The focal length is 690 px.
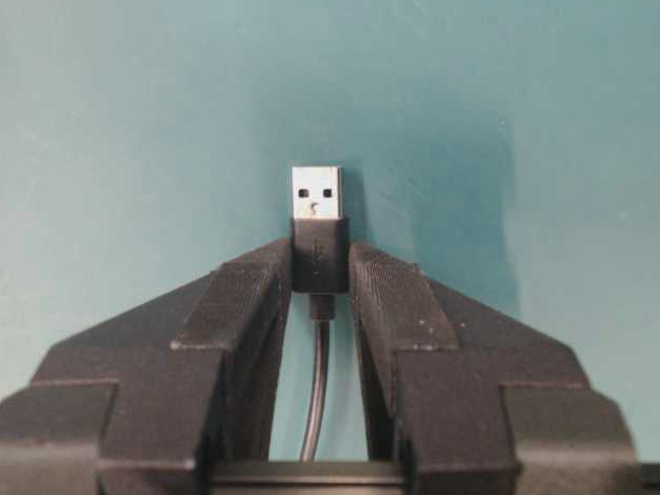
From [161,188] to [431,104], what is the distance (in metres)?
0.068

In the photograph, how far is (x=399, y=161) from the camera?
160mm

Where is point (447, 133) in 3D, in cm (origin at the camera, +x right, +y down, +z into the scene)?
(2.7, -2.6, 15.8)

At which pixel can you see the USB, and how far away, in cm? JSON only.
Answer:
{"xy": [316, 195], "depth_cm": 16.7}

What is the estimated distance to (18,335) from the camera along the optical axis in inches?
7.17

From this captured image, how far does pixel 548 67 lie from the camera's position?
0.497 feet

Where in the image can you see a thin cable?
(319, 393)

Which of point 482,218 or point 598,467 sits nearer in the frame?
point 598,467

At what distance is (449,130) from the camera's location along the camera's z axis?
157 mm

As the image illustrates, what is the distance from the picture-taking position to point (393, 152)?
160mm

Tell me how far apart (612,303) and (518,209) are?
0.031m

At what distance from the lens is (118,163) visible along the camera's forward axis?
0.169m

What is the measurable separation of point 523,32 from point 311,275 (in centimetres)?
7.3

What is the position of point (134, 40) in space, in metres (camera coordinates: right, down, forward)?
(-0.046, -0.048, 0.161)

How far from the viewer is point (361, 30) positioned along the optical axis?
6.12 inches

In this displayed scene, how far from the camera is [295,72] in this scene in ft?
0.522

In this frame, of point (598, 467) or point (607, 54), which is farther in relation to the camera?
point (607, 54)

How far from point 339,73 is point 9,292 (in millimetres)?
103
